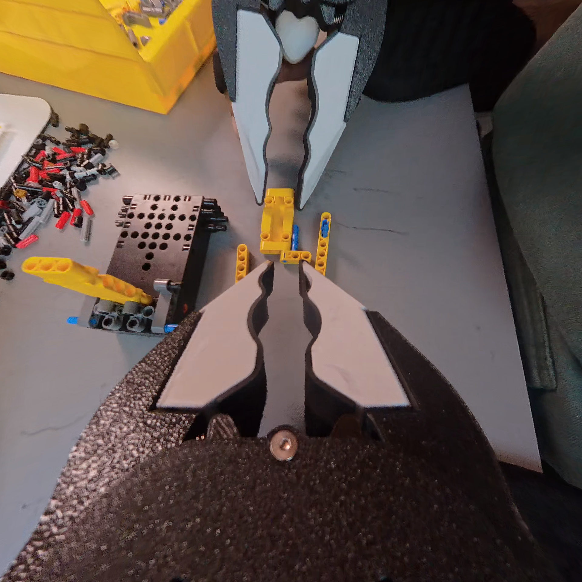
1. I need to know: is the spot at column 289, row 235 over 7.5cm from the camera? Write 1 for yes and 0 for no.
1
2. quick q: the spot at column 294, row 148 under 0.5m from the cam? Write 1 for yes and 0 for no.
1
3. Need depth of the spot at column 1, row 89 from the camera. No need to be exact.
28cm
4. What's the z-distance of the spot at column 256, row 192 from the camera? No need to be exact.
18cm
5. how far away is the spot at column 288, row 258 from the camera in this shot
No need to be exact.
18cm
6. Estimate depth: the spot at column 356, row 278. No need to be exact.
18cm
